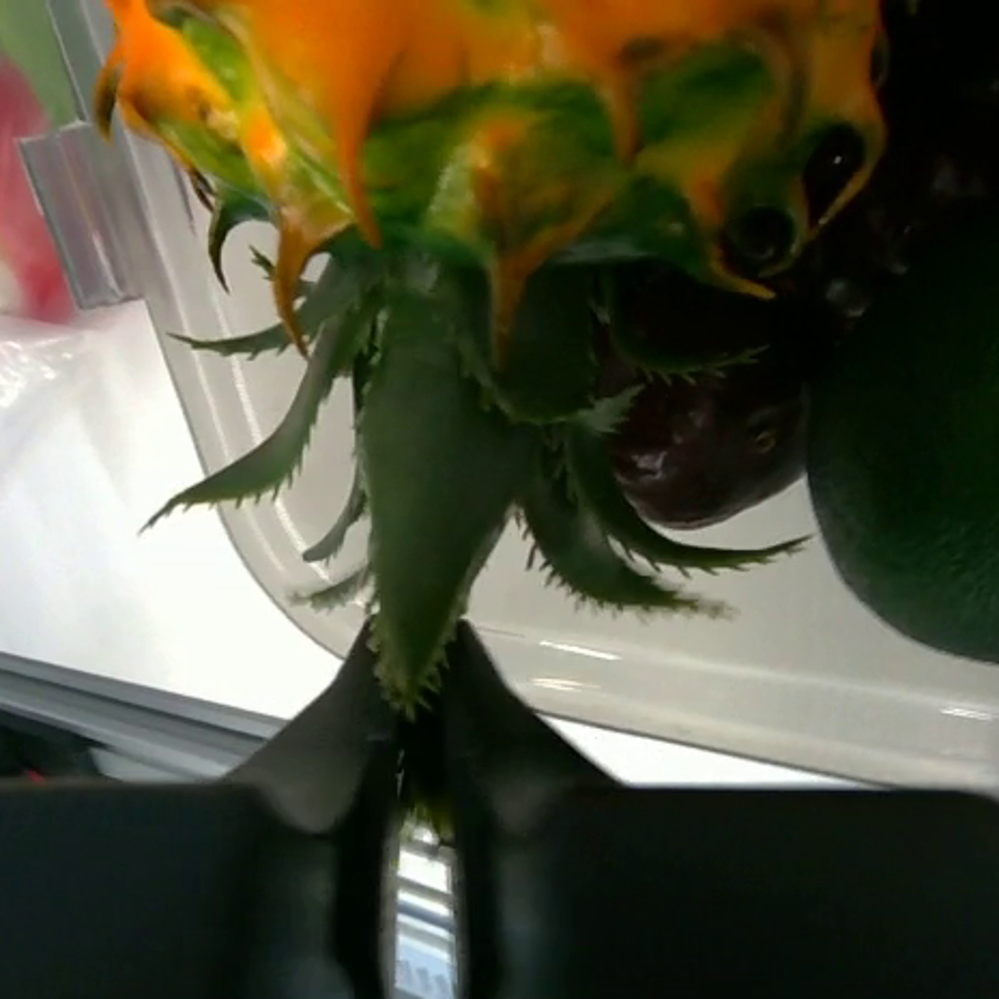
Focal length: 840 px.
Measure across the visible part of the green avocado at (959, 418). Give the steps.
True size: about 5.6 cm
Edge pixels: (959, 235), (959, 654)
Size in the image = 654 - 235 = 419 px
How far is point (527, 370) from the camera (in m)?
0.106
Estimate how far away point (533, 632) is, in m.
0.171
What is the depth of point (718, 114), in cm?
8.7
